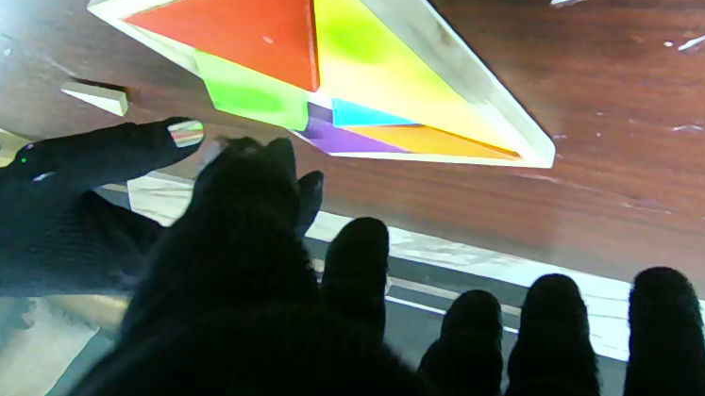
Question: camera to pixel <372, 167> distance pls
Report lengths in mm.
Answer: about 359 millimetres

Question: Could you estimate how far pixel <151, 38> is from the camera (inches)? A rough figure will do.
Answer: about 10 inches

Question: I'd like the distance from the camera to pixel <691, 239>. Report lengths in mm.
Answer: about 293 millimetres

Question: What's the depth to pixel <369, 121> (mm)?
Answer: about 253 millimetres

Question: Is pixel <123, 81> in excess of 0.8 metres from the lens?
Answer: no

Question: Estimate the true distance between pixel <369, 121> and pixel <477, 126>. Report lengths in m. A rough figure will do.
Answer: about 0.06 metres

